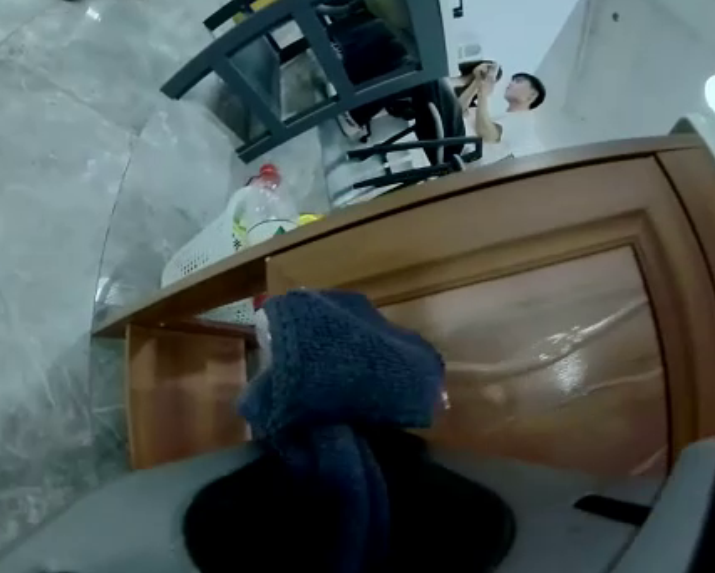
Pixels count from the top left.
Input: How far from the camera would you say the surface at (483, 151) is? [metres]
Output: The camera is 1.183 metres from the surface at (483, 151).
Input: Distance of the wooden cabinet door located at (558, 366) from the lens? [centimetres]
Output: Approximately 10.9 centimetres.
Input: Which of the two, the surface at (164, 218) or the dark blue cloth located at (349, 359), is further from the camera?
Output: The farther one is the surface at (164, 218).
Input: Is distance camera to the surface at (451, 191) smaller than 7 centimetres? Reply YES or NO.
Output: NO
